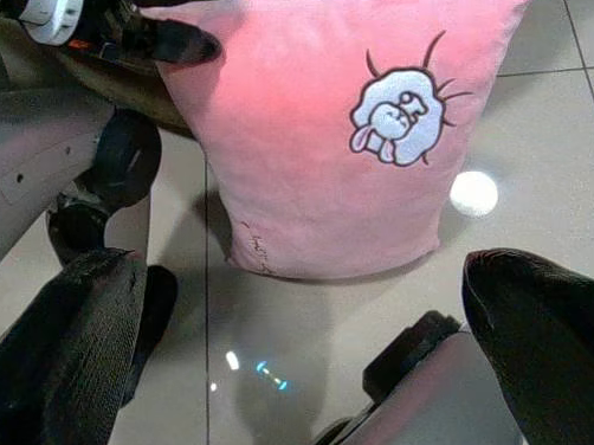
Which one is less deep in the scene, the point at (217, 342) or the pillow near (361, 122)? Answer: the pillow near (361, 122)
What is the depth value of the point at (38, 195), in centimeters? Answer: 30.3 cm
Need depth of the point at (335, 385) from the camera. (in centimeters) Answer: 61.0 cm
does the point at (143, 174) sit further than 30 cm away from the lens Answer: yep
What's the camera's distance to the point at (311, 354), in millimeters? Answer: 623 mm
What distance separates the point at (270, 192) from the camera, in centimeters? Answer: 41.9 cm
